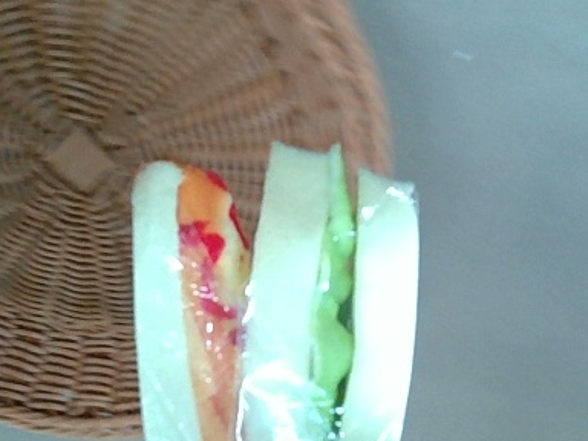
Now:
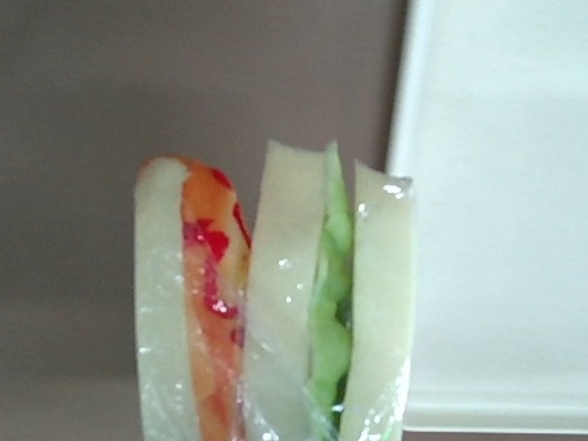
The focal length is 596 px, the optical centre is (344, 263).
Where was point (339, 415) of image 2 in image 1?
moved
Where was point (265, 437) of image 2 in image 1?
moved
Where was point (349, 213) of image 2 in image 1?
moved
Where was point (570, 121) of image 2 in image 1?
out of view
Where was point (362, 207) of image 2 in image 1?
moved
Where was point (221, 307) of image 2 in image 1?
moved
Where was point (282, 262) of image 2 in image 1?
moved
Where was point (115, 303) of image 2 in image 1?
[492, 397]
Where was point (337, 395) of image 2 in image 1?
moved
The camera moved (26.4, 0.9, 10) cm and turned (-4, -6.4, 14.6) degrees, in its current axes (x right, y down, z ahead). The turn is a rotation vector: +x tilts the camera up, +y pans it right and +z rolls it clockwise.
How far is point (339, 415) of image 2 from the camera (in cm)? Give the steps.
Same point in image 1: it moved, so can't triangulate
Estimated depth ≈ 10.7 cm
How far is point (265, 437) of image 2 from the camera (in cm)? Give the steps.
Same point in image 1: it moved, so can't triangulate
Estimated depth ≈ 10.3 cm
